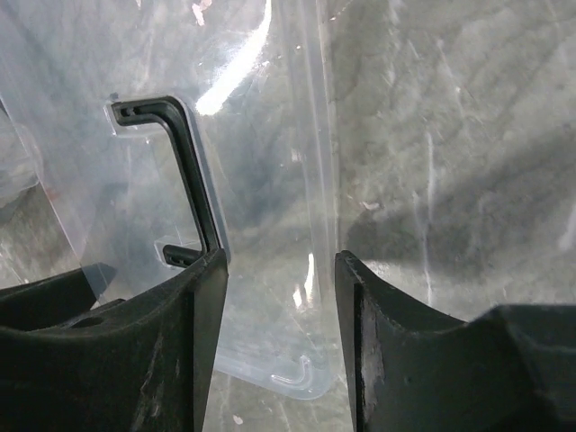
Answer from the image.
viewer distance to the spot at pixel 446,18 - 10.2 cm.
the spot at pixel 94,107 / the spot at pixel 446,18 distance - 17.4 cm.
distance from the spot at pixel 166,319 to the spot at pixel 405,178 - 9.2 cm.
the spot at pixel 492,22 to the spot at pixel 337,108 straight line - 5.3 cm.
